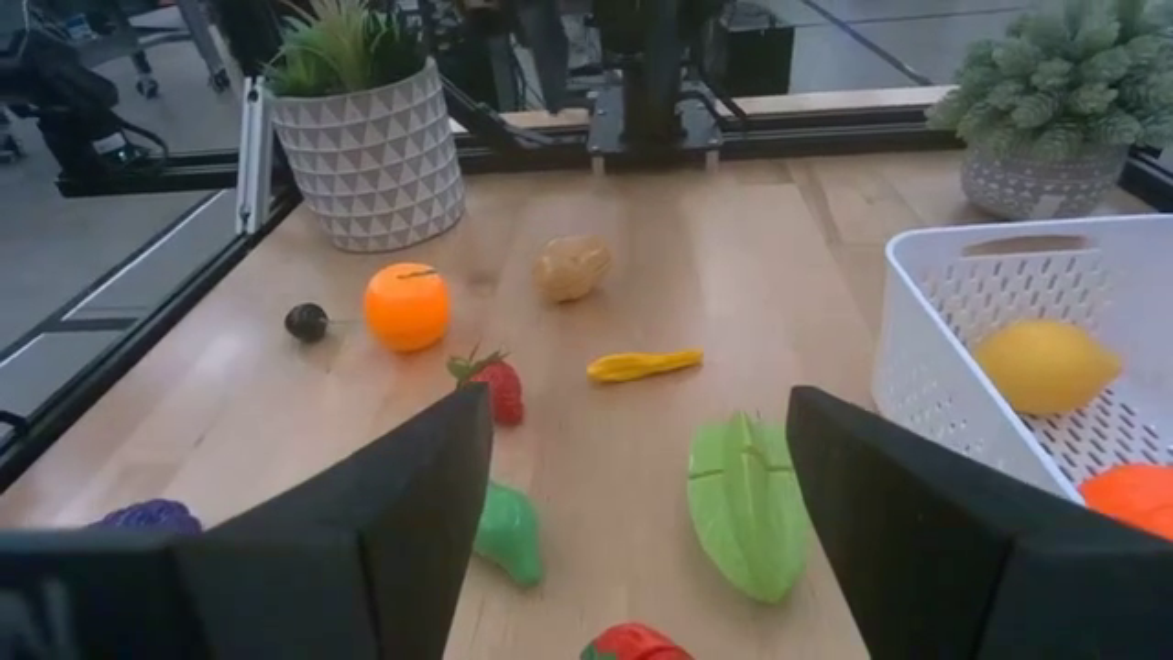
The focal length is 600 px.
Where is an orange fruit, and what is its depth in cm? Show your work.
Pixel: (405, 301)
Edge pixels: (407, 263), (407, 351)
Size in pixels = 351 − 263 = 88 px
Real size ≈ 5.3 cm
Distance = focal length × real size ÷ size in pixels = 600 × 5.3 ÷ 88 = 36.1 cm
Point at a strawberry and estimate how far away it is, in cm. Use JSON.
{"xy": [490, 369], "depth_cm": 31.1}
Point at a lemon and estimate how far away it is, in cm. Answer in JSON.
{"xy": [1045, 360], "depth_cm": 26.7}
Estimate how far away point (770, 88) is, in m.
2.331
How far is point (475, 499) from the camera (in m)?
0.094
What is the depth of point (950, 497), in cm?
6.9
